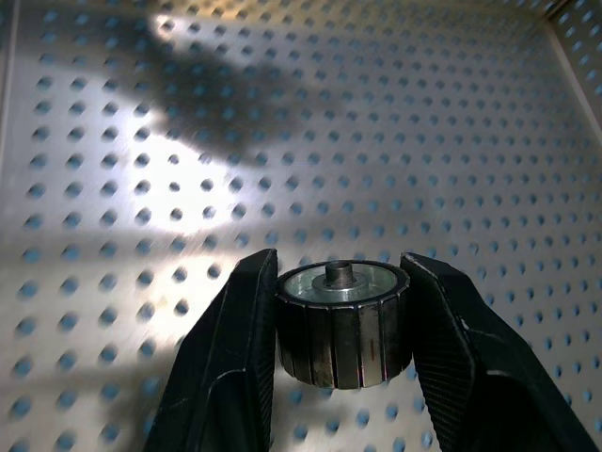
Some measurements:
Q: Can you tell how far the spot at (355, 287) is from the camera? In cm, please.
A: 8.4
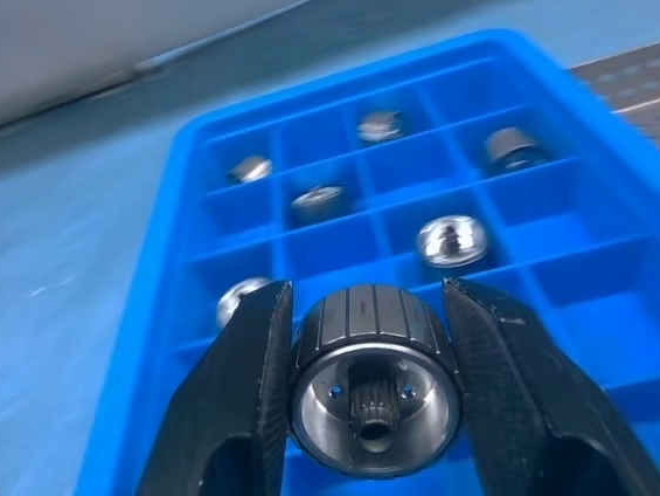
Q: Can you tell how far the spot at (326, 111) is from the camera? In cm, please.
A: 29.6
